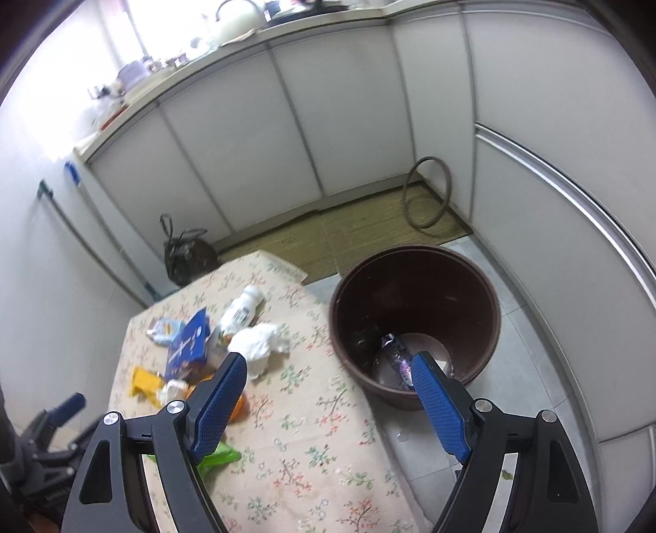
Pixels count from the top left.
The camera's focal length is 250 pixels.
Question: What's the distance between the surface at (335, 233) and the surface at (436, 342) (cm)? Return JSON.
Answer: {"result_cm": 54.8}

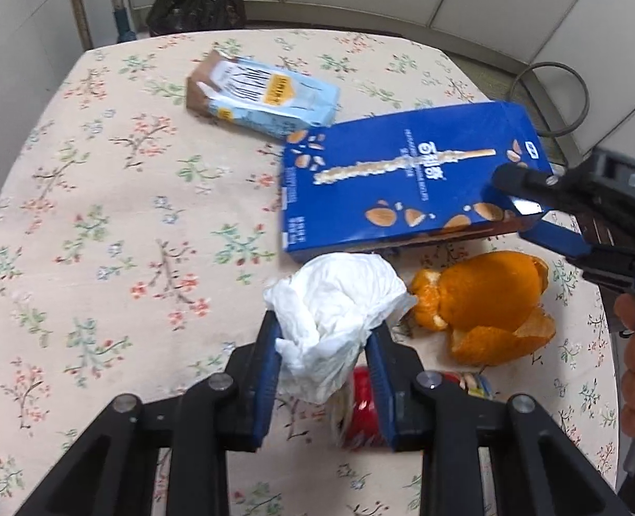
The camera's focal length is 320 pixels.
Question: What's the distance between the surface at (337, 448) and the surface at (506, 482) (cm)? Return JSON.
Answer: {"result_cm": 14.4}

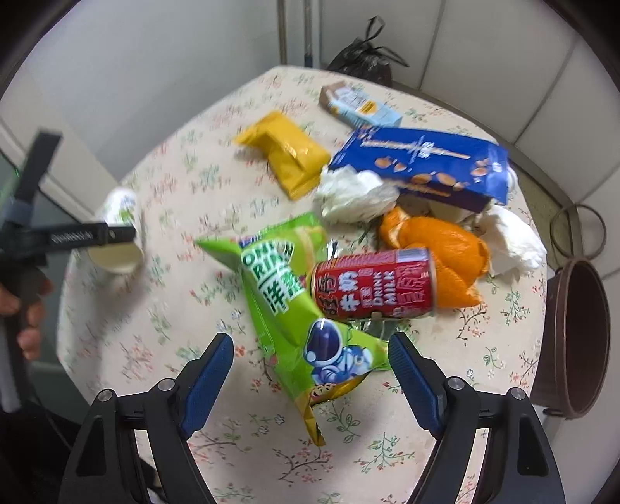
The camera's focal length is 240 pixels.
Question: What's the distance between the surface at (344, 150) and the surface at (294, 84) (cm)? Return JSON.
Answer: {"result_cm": 20.6}

